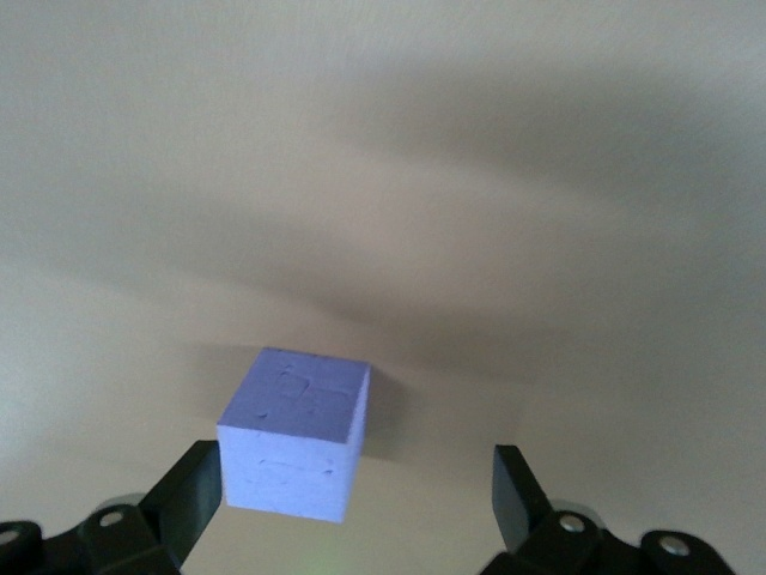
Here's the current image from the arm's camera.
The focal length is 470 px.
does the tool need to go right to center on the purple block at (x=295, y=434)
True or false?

false

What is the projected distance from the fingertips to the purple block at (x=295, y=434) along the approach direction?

The purple block at (x=295, y=434): 4.3 cm.

